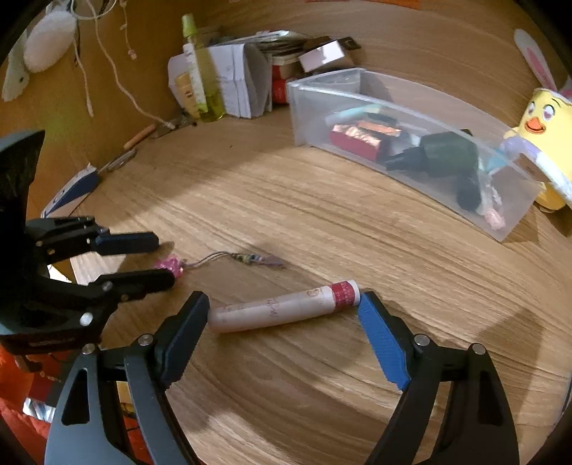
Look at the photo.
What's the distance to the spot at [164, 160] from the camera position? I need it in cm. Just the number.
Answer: 27.8
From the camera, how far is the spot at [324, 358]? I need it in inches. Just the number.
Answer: 4.2
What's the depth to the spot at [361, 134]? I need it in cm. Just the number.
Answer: 18.2
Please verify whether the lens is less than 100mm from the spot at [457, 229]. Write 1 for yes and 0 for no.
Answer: 0
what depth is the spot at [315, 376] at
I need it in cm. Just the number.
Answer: 10.0
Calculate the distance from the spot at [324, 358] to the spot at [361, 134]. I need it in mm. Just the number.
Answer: 187
